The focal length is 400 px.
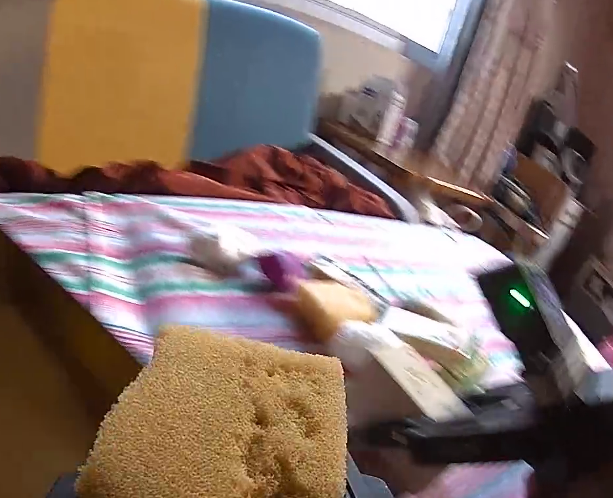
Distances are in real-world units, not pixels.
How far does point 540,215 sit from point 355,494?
2298mm

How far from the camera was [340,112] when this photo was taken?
155.3 cm

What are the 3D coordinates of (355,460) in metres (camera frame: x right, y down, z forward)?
(0.040, 0.146, 0.256)

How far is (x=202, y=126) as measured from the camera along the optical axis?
1.00 meters

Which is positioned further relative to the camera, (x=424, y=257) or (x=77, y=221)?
(x=424, y=257)

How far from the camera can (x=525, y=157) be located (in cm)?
216.1

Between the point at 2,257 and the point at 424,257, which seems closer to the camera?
the point at 2,257

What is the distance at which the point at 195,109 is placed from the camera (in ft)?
3.19

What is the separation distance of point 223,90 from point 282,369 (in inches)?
40.24

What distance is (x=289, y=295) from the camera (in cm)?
41.0

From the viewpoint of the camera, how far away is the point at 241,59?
99.7 centimetres

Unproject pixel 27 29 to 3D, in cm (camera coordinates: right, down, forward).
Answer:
(-59.6, -56.9, 68.4)

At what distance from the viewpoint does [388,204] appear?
37.40 inches

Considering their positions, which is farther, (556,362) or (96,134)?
(96,134)

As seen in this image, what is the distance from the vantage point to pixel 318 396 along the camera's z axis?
100mm

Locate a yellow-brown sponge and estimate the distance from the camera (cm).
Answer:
(221, 464), 7.8 cm

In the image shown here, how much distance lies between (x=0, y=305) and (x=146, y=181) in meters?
0.28

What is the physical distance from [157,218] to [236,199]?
0.16 meters
